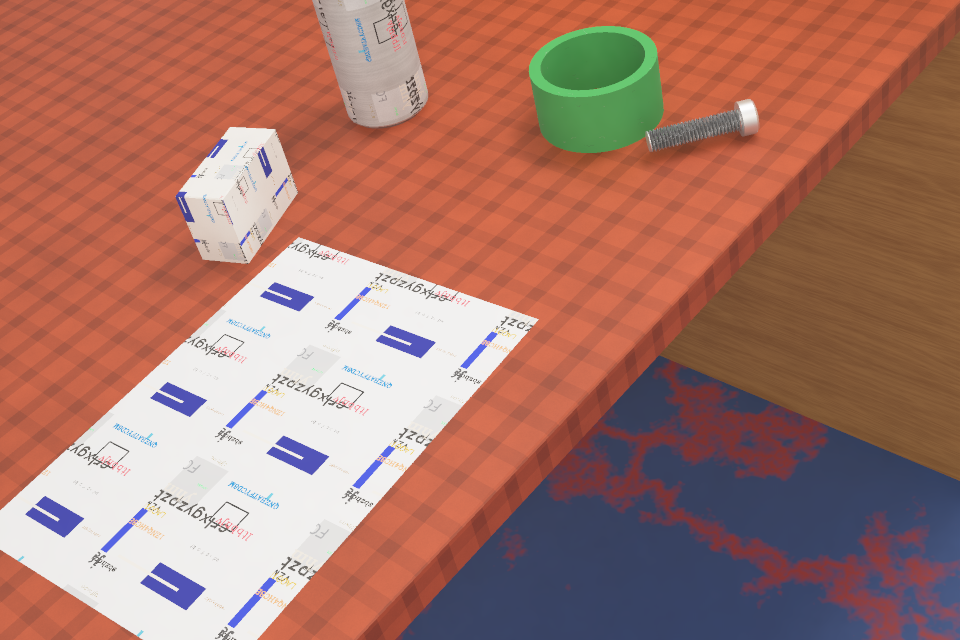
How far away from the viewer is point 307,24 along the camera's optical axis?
1.163m

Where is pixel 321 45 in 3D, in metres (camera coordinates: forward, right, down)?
(1.129, -0.138, -0.239)

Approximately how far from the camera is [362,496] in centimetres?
73.6

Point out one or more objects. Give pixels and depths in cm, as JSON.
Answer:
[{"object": "bolt", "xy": [706, 127], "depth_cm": 90.5}, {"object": "box", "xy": [237, 194], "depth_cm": 89.5}]

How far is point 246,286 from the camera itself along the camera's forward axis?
89.9cm

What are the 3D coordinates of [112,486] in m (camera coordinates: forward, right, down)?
(0.781, -0.221, 0.100)

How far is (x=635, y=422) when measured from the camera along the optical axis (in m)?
1.691

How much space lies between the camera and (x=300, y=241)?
92.5cm

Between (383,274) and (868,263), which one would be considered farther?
(868,263)

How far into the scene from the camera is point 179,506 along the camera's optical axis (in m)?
0.758

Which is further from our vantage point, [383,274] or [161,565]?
[383,274]

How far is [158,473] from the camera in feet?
2.563

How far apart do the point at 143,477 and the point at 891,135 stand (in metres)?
0.827

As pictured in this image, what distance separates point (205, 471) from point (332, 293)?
0.161 m

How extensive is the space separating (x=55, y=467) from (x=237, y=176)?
0.761 feet

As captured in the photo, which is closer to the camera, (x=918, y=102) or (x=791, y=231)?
(x=918, y=102)

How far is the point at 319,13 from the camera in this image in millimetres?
957

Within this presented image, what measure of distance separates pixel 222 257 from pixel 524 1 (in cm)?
37.4
